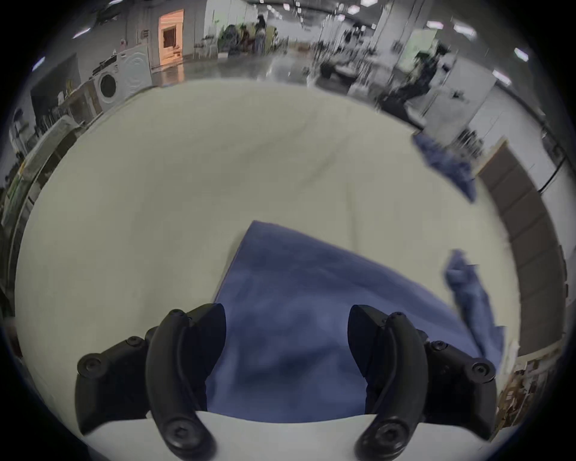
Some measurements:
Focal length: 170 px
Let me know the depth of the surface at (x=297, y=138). about 25.6 centimeters
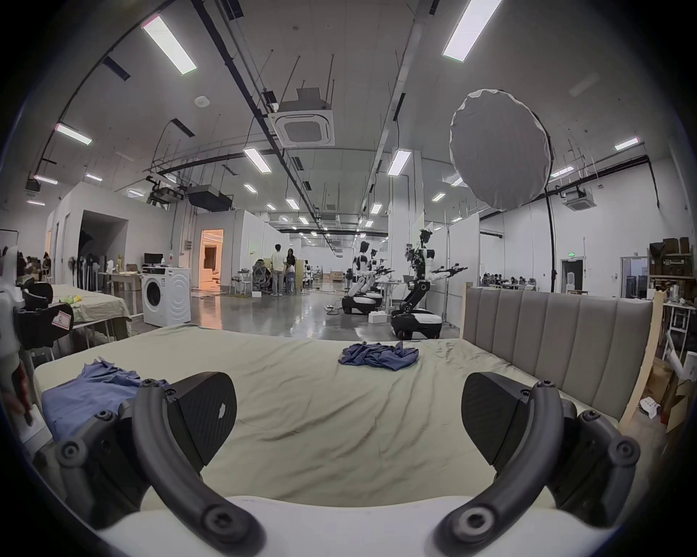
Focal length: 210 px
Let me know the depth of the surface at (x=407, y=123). about 456.4 centimeters
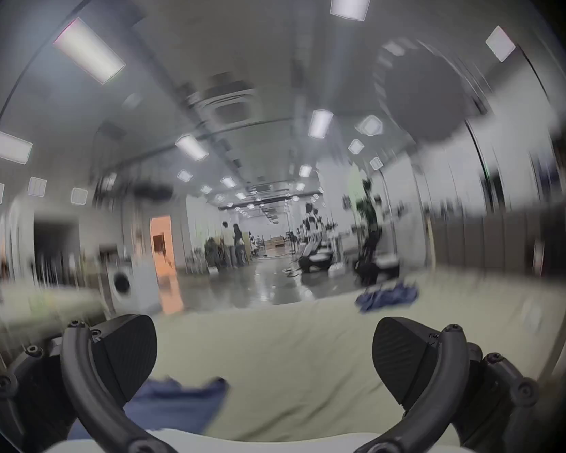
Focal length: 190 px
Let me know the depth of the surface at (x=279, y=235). about 692.8 centimeters
